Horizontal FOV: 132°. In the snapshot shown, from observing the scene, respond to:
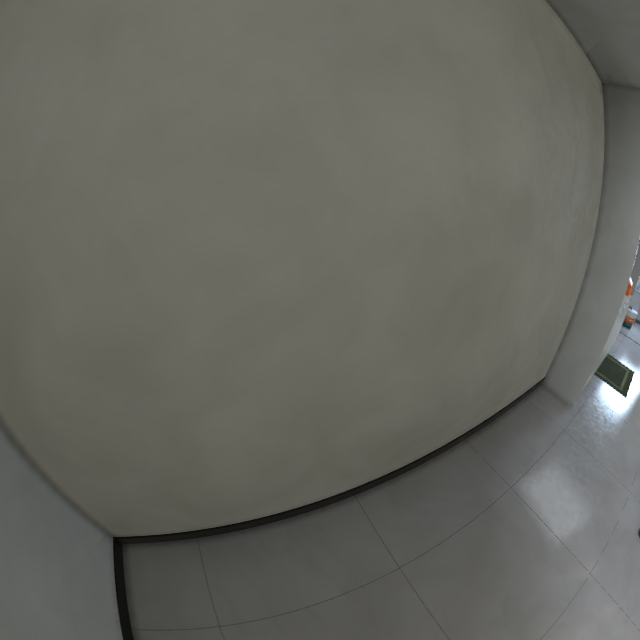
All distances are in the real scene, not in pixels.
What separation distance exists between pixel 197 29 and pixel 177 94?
147 millimetres

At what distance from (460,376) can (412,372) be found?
33.6cm

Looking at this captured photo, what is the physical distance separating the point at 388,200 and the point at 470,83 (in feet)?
1.56

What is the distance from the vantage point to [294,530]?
40.15 inches

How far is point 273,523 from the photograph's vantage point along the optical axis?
1045 mm

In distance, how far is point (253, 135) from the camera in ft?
1.36

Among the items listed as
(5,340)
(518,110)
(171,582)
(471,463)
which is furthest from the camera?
(471,463)

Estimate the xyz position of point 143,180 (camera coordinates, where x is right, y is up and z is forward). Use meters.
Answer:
(-0.308, 0.243, 0.375)

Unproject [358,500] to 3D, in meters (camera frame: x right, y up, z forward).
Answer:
(0.191, -0.895, 1.172)

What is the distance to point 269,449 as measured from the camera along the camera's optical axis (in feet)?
2.62

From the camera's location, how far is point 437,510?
1081 mm

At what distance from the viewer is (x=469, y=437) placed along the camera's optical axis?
1492mm

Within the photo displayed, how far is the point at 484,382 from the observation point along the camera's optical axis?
1.22 meters

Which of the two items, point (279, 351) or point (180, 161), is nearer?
point (180, 161)

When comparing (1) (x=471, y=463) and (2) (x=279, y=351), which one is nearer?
(2) (x=279, y=351)

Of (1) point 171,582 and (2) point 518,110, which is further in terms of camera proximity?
(1) point 171,582

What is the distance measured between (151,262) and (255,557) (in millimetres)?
1221

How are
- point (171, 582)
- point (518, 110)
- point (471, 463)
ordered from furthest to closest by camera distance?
point (471, 463), point (171, 582), point (518, 110)

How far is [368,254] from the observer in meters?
0.62

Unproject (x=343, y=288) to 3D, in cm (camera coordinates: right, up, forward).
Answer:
(5.4, 7.3, 63.9)

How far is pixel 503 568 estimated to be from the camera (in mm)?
715

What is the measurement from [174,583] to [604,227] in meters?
3.25

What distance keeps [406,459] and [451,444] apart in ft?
1.22
